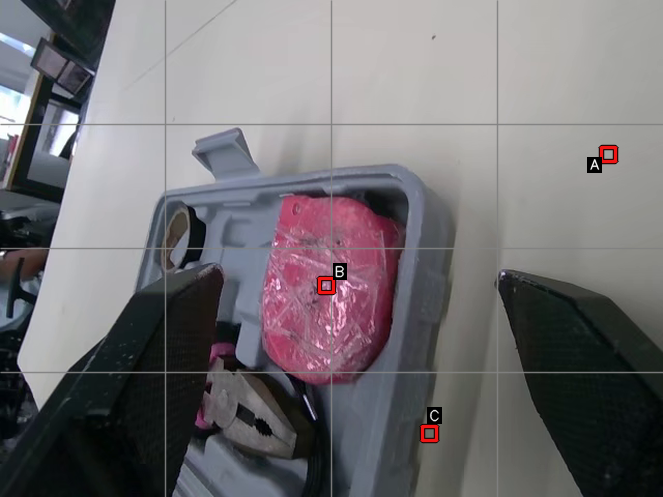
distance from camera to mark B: 12.3 cm
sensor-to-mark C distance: 11.1 cm
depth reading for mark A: 9.2 cm
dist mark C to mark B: 5.0 cm
